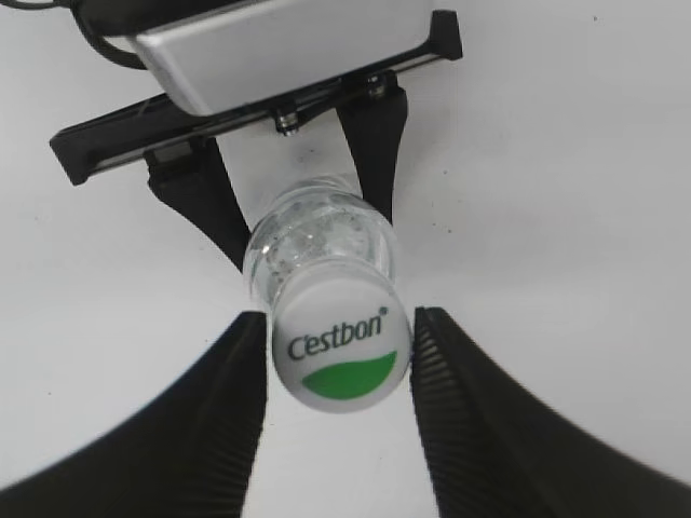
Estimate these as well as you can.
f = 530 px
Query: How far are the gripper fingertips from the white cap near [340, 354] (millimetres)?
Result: 5 mm
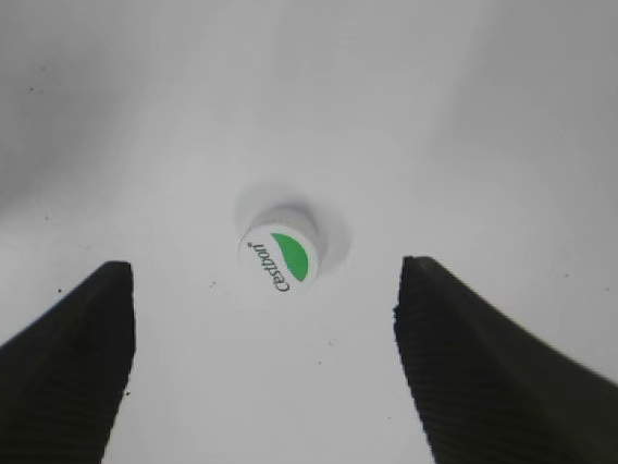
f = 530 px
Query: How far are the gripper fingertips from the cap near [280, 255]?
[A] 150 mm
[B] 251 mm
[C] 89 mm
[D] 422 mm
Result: [C] 89 mm
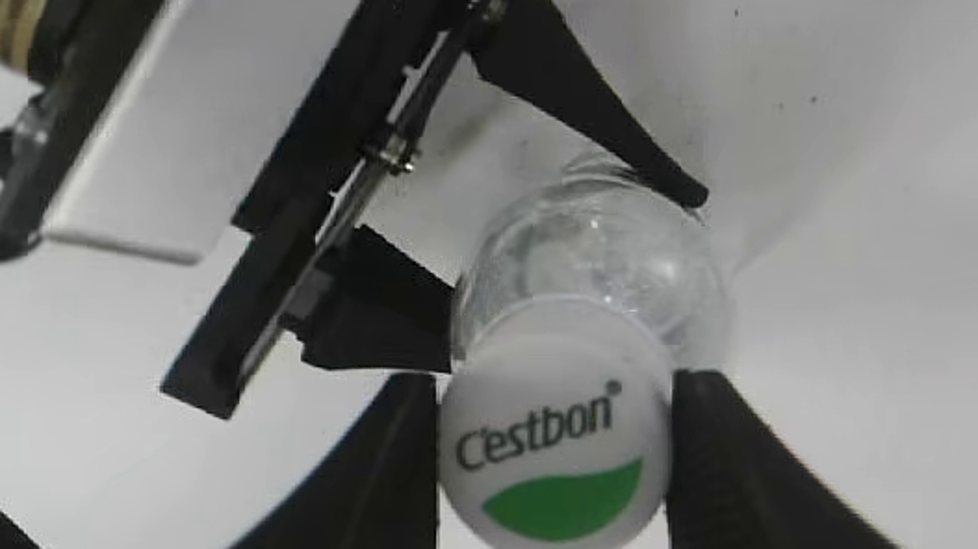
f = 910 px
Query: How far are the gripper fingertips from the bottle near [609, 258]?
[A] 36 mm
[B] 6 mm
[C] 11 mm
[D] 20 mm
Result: [A] 36 mm
